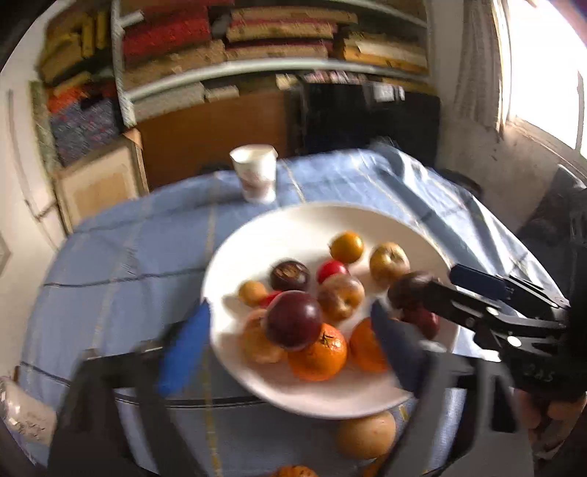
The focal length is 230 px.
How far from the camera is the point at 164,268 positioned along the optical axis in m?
0.273

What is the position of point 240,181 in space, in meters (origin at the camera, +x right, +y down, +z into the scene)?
(-0.083, -0.102, 0.365)

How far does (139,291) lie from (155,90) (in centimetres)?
110.6

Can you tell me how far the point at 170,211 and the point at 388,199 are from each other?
1.348 feet

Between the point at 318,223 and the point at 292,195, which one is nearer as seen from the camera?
the point at 318,223

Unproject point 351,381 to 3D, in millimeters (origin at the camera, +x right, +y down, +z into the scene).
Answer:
(50, 114, 153)

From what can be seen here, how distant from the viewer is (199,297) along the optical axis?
0.781ft

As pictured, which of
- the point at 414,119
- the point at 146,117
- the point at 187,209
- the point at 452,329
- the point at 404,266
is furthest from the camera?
the point at 414,119

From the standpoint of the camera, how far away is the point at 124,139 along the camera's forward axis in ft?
2.754

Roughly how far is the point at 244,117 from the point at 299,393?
117.6cm

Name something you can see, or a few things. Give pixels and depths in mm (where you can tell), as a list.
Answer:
- orange (293, 471)
- white bowl (256, 235): 268 mm
- tan round fruit (367, 434)
- dark red plum (293, 319): 136 mm
- white paper cup (254, 172): 343 mm

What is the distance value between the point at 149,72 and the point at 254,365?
127.4 cm

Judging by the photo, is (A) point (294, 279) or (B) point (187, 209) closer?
(A) point (294, 279)

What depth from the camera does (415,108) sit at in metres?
1.060

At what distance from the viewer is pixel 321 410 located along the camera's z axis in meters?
0.120

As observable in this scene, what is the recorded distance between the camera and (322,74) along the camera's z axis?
1015mm

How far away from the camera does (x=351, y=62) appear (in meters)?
0.954

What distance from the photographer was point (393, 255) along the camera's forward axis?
0.699 feet
